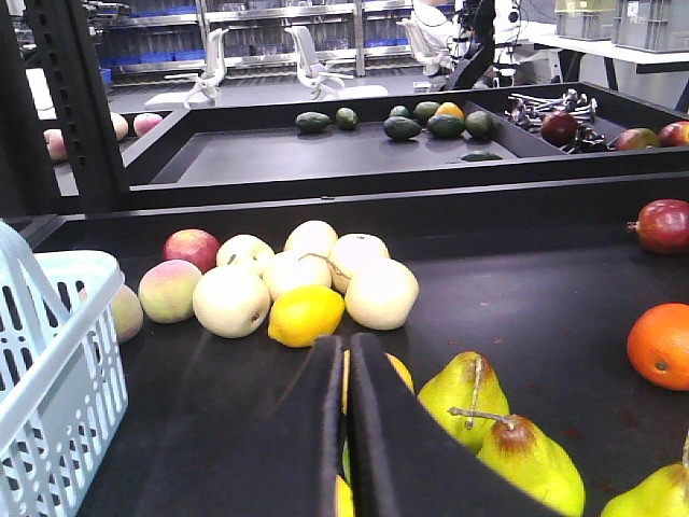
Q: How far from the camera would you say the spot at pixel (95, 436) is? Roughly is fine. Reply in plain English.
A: The spot at pixel (95, 436) is at a depth of 44 centimeters.
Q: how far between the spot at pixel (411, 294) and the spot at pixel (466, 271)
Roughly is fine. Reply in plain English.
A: From the spot at pixel (411, 294) to the spot at pixel (466, 271) it is 17 centimeters.
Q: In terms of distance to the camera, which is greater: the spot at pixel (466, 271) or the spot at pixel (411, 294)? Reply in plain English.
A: Seen from the camera, of the spot at pixel (466, 271) and the spot at pixel (411, 294) the further one is the spot at pixel (466, 271).
